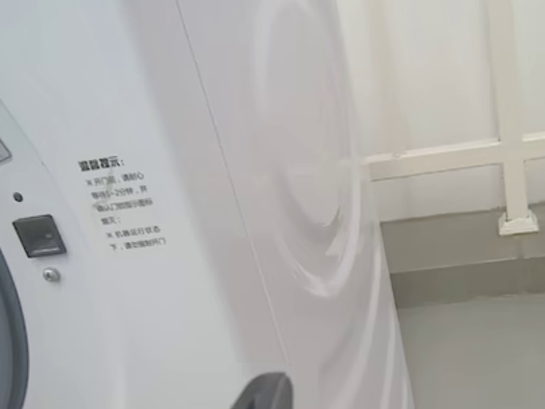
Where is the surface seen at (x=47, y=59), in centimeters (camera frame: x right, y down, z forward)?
(-9.5, -6.0, 32.7)

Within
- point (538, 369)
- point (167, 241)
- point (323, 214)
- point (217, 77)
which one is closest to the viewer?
point (167, 241)

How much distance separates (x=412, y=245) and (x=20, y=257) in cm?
96.0

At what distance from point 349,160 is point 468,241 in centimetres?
62.0

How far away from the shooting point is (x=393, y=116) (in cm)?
127.8

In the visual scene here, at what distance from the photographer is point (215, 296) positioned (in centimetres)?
34.7

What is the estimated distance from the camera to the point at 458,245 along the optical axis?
121.7cm

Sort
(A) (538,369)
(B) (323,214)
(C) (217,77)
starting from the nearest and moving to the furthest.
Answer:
(C) (217,77)
(B) (323,214)
(A) (538,369)

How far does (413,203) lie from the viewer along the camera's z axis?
52.96 inches

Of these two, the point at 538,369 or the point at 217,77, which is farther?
the point at 538,369

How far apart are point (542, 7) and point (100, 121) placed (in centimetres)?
102.2

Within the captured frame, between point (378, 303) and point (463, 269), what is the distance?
48.8 cm

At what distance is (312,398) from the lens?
444 mm

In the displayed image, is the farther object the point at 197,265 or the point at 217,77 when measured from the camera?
the point at 217,77

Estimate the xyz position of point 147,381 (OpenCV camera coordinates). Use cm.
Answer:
(-7.0, 9.8, 37.5)

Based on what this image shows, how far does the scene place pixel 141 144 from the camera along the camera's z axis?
1.078 feet

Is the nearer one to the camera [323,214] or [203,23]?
[203,23]

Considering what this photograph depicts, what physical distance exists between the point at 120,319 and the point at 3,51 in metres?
0.13

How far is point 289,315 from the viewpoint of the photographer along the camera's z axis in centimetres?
43.2

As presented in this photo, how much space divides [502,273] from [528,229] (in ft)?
0.41

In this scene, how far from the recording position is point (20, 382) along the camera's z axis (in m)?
0.43

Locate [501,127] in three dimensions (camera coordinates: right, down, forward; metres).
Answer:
(0.400, -0.141, 1.168)

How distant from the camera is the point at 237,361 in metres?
0.36
